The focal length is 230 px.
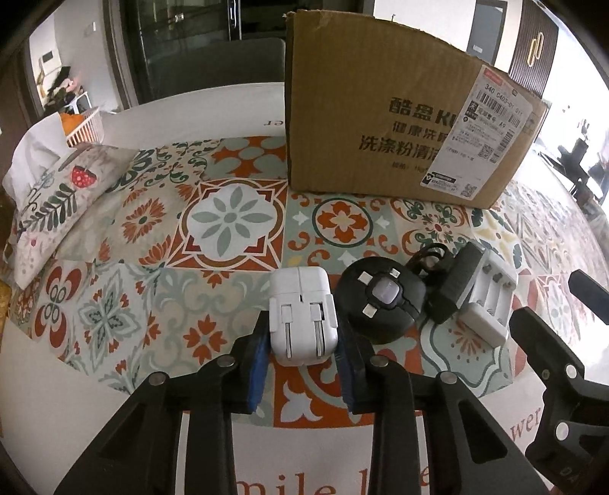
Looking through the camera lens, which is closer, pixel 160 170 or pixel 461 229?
pixel 461 229

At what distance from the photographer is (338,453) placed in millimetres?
99

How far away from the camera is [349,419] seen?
0.11m

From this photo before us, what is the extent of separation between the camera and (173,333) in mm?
135

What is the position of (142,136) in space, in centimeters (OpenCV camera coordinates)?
(-27.5, -21.1, 29.4)

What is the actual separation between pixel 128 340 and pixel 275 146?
0.25 metres

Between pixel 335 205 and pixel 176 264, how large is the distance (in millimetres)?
141

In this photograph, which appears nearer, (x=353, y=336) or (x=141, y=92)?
(x=353, y=336)

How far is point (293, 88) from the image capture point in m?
0.12

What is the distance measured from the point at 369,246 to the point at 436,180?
95mm

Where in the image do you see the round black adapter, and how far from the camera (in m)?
(382, 300), 0.124 m

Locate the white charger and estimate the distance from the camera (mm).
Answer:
(303, 316), 99 mm

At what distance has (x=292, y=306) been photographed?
0.332ft

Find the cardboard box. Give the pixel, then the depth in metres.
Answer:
(380, 126), 0.143 metres

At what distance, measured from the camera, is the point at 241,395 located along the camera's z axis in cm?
6.4

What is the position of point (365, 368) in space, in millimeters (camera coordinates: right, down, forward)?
(22, 38, 73)

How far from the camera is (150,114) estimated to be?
35.9cm

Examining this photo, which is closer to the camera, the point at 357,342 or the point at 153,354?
the point at 357,342

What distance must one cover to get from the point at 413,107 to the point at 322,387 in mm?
194

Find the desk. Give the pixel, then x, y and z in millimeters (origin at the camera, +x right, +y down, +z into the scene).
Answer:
(212, 110), at (-157, -260, 331)

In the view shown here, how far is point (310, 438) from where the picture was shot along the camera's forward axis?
105 millimetres
